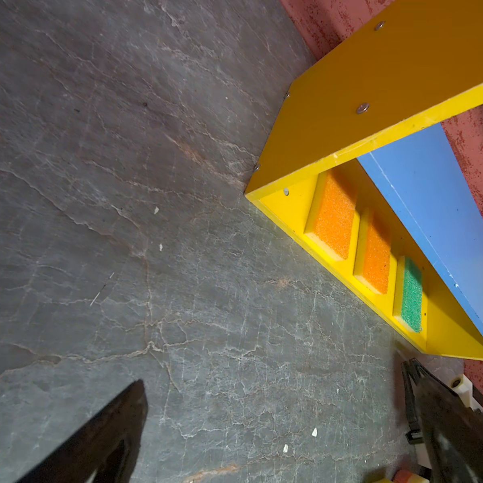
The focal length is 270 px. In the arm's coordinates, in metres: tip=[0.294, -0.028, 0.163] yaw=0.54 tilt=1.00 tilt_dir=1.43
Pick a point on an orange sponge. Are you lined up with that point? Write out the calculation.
Orange sponge: at (331, 213)
Spot straight below the gripper: (131, 353)
Offset right in the image ≈ 0.211 m
Offset up in the image ≈ 0.143 m
Image right, in the arm's axes = (cos(yaw), sin(yaw)) = (cos(0.54), sin(0.54)) = (0.858, 0.514)
Image up, in the arm's axes = (-sin(yaw), cos(yaw)) = (-0.514, 0.858)
Move = offset right * image right + offset up * image up = 0.211 * (0.858, 0.514) + 0.143 * (-0.514, 0.858) = (0.108, 0.231) m
New position = tip + move = (0.294, -0.028) + (0.108, 0.231) = (0.402, 0.203) m
Distance to move = sqrt(0.108^2 + 0.231^2) = 0.255 m
Lined up (within 0.02 m)? 0.255 >= 0.02, so no
